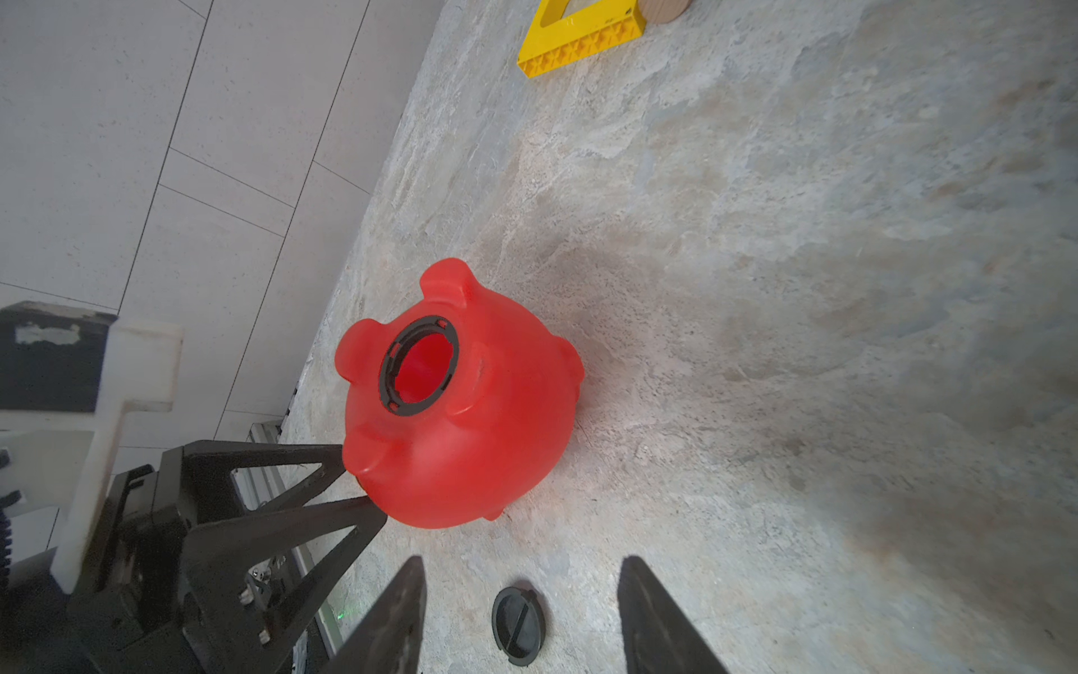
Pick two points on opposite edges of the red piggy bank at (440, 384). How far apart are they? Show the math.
True size ≈ 8.9 cm
Edges: (389, 323), (528, 490)
Apparent size = sqrt((528 - 389)^2 + (490 - 323)^2) = 217 px
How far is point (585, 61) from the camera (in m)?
0.273
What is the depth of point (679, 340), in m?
0.194
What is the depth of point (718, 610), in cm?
16.1
